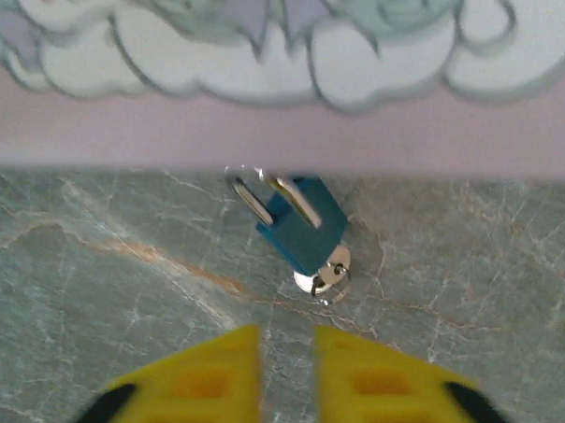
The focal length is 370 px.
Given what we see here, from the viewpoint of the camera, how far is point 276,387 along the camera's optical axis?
142 mm

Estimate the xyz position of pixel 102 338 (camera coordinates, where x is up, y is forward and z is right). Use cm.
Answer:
(-4.8, 13.9, -6.8)

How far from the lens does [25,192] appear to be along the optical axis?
0.419 feet

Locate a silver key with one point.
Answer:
(324, 273)

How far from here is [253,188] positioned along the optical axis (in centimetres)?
12.5

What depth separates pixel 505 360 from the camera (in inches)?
5.40

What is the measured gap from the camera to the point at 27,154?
51mm

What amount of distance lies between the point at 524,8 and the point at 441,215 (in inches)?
3.51

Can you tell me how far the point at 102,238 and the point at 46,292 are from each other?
1.23 inches

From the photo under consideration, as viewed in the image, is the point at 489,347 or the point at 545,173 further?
the point at 489,347

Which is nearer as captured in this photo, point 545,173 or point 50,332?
point 545,173

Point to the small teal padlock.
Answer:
[301,224]

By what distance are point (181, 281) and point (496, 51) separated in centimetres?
11.8

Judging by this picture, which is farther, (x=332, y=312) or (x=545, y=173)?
(x=332, y=312)

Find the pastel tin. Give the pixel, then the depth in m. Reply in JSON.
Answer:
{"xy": [284, 125], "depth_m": 0.050}

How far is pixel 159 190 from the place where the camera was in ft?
0.41

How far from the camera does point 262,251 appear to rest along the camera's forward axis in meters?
0.13

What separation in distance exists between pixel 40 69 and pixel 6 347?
0.451 feet

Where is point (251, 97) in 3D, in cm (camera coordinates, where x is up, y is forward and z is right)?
(1.5, 4.9, -0.4)

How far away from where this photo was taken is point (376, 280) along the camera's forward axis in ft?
0.43
